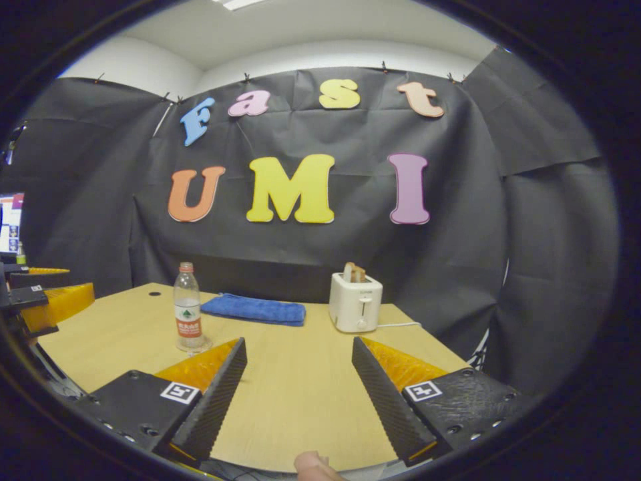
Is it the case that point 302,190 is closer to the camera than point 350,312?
No.

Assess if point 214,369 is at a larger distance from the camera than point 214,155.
No.

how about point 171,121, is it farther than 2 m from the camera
No.

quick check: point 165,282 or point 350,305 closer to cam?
Point 350,305.

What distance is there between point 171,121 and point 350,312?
1.571 m.

